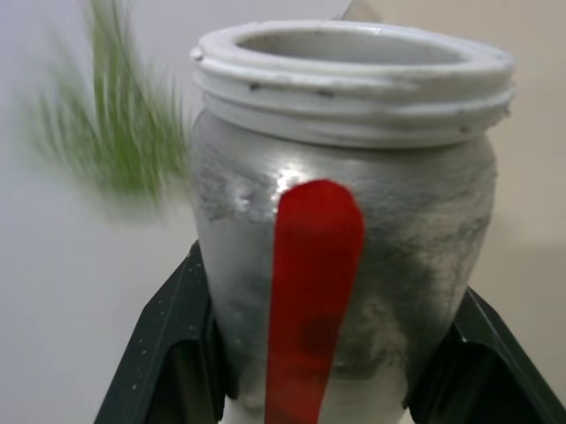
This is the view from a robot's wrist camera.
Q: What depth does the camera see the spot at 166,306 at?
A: Estimated at 0.064 m.
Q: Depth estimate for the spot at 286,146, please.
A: I'd say 0.053 m.
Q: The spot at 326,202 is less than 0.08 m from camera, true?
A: Yep
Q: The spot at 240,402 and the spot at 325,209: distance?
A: roughly 0.043 m
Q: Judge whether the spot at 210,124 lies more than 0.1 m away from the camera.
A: Nope
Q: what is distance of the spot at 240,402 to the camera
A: Looks like 0.068 m.
